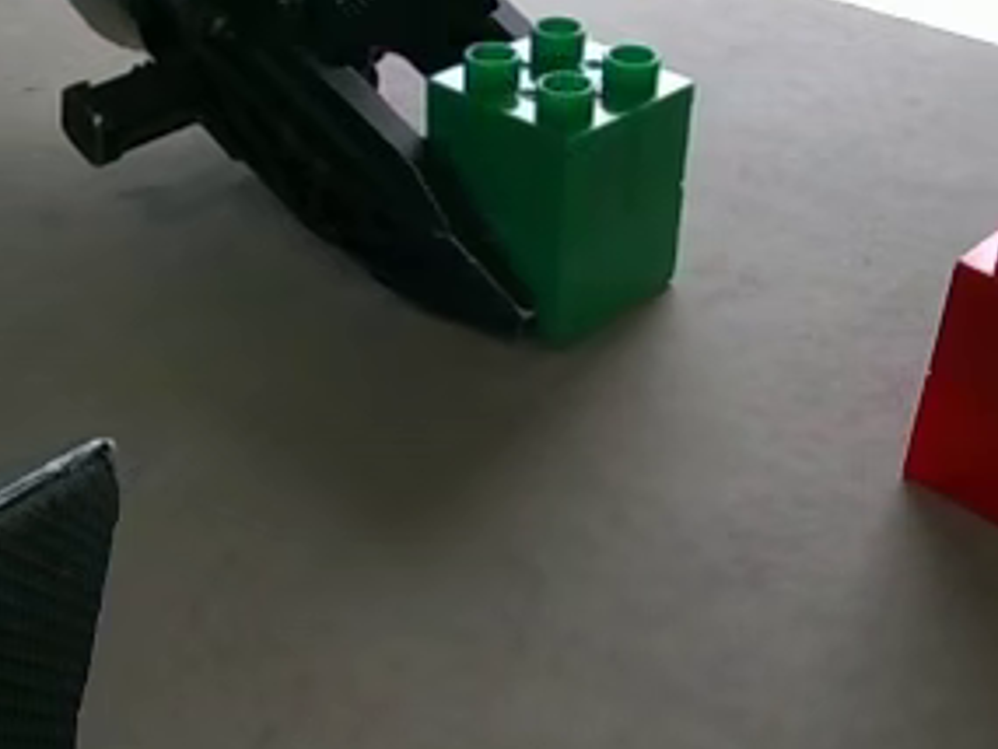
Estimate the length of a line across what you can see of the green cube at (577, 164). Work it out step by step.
Real size: about 4.1 cm
Endpoints: (476, 223), (692, 99)
Apparent size = sqrt((692 - 476)^2 + (223 - 99)^2) = 249 px
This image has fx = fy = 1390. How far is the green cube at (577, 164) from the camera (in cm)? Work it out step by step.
Distance = focal length * real size / apparent size = 1390 * 4.1 / 249 = 22.9 cm
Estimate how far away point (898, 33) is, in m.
0.332
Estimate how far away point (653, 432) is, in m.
0.211
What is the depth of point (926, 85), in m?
0.310
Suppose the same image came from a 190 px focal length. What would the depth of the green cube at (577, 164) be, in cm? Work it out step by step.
Distance = focal length * real size / apparent size = 190 * 4.1 / 249 = 3.1 cm
